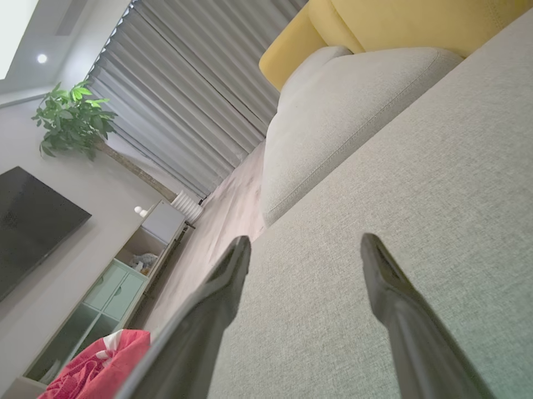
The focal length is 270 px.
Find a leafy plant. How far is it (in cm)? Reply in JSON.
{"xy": [71, 117], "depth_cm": 259.7}
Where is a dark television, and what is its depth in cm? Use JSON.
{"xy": [2, 239], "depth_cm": 189.6}
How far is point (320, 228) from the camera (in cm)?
31.3
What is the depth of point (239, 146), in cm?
374.4
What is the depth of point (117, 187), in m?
3.10
